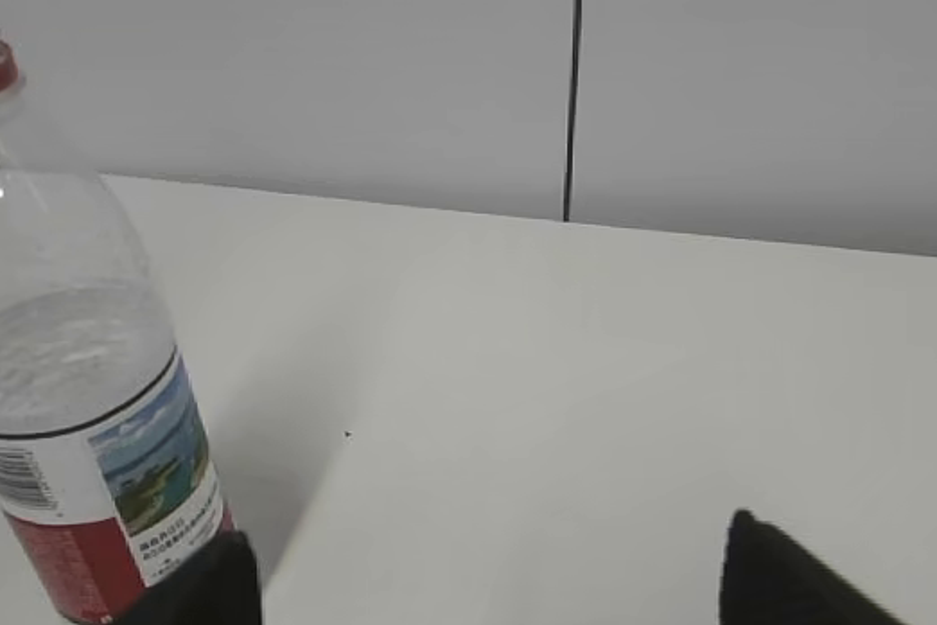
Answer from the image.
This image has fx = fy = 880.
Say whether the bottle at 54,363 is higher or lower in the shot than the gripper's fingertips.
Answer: higher
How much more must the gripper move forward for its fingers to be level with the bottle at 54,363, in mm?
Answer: 127 millimeters
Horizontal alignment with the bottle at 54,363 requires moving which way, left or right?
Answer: left
